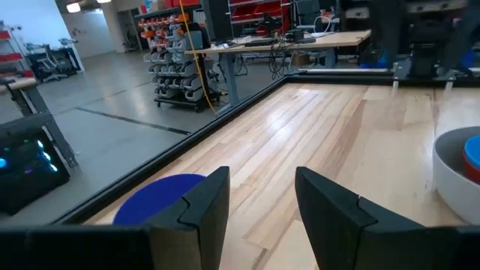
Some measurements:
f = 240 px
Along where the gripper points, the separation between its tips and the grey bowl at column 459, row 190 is 98 mm.
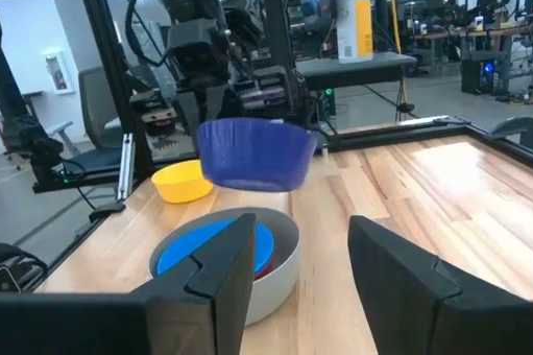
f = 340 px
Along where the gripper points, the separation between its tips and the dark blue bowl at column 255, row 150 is 151 mm.
